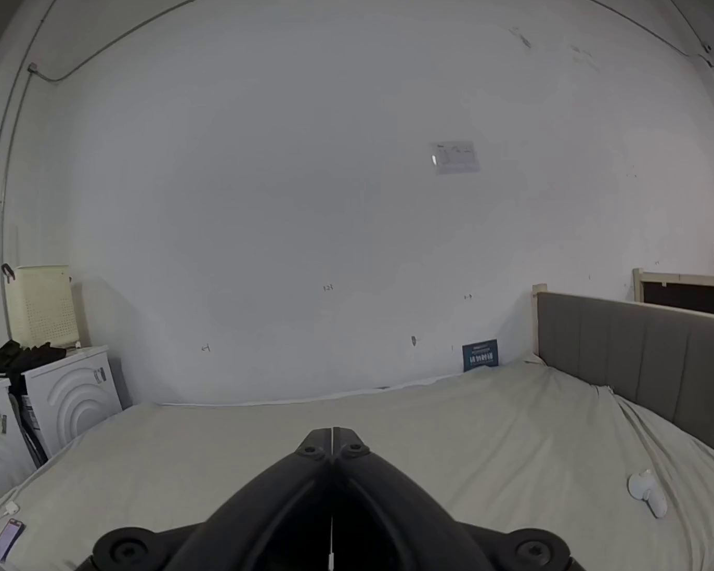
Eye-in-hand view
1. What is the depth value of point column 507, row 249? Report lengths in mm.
1278
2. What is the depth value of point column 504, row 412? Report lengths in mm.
797
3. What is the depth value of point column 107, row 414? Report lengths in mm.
1051
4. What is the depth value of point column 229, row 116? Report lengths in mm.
1260
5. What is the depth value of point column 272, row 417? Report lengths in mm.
1020
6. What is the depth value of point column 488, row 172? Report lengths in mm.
1272
